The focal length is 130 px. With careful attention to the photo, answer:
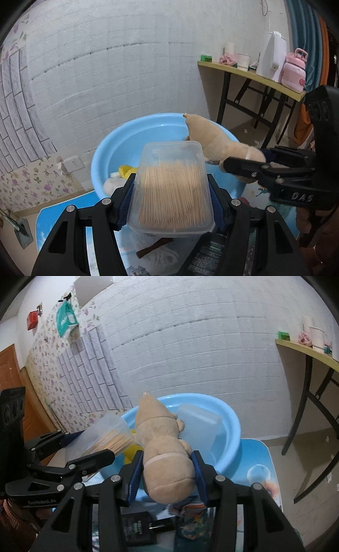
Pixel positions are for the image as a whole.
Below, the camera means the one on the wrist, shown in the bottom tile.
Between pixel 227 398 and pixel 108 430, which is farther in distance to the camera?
pixel 227 398

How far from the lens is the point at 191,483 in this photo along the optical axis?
8.8 centimetres

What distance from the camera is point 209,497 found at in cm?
6.4

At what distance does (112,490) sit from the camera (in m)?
0.063

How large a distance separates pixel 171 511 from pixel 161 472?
0.093 m

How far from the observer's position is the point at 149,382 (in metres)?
0.700

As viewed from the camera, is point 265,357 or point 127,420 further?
point 265,357

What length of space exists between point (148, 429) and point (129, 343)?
0.634 metres

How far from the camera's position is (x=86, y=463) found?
0.104 m

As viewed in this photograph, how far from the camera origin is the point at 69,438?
0.476ft

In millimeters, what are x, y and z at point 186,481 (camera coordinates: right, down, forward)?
(13, 45, 85)

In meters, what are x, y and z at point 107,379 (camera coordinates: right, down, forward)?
(-0.392, -0.253, 0.749)

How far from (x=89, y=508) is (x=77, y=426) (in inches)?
59.15

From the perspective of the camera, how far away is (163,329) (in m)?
0.506

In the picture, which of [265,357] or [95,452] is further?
[265,357]

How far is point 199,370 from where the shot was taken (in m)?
0.593

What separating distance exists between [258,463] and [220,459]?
13.3cm
